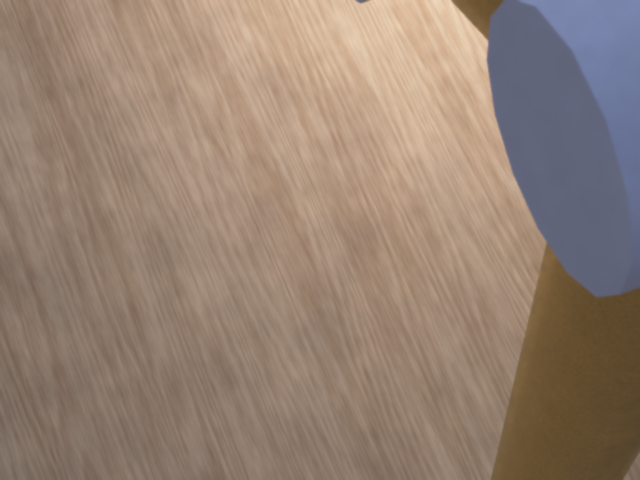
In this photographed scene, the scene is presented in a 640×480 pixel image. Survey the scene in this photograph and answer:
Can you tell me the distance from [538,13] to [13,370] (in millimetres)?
779

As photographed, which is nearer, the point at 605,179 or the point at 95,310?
the point at 605,179

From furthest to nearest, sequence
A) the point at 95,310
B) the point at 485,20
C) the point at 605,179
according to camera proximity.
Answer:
the point at 95,310 > the point at 485,20 > the point at 605,179

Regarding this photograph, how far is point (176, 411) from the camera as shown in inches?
37.33

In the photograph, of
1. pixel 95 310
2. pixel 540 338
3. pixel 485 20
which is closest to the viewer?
pixel 485 20

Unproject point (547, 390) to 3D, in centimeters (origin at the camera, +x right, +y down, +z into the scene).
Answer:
(8.6, 5.7, 42.9)

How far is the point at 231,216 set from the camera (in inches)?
39.41

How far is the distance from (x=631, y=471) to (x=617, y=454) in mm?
497

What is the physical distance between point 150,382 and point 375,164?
0.909 feet

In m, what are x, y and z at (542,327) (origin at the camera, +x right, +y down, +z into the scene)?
(0.079, 0.031, 0.400)

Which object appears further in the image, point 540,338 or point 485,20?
point 540,338

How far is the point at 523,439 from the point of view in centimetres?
49.4

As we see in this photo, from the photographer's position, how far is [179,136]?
40.33 inches

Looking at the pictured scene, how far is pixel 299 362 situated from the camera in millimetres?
961

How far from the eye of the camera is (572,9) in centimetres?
26.1

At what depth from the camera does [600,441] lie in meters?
0.446

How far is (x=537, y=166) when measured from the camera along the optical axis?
30.3 centimetres

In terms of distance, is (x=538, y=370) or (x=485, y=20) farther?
(x=538, y=370)

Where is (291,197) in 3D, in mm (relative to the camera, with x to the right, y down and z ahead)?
(-25, -38, 1007)

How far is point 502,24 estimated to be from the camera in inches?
11.42

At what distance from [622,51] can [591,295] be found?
11.3cm

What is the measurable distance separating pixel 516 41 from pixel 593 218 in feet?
0.160
